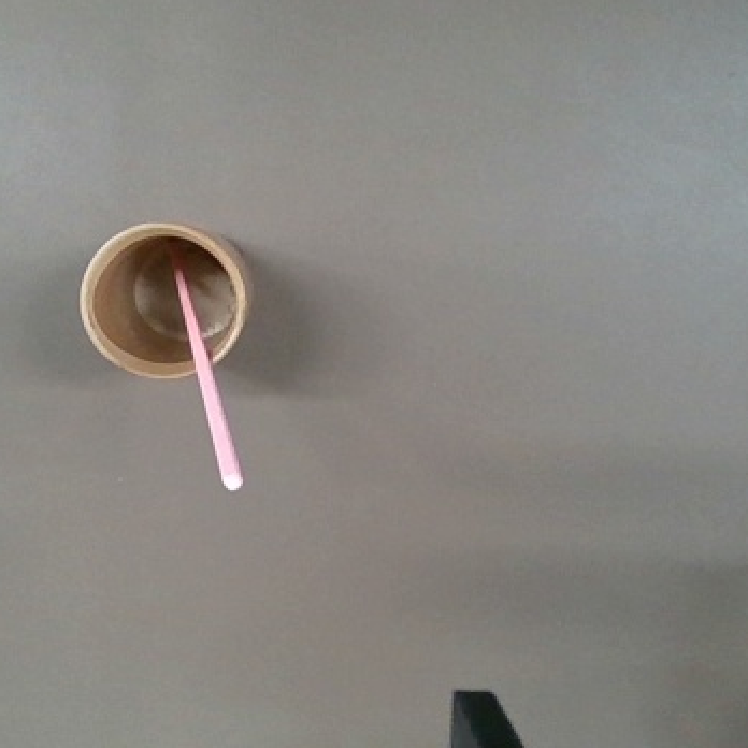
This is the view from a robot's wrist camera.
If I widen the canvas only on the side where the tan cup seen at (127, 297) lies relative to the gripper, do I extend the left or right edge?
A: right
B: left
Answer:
B
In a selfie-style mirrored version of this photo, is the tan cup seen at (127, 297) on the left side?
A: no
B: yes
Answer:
A
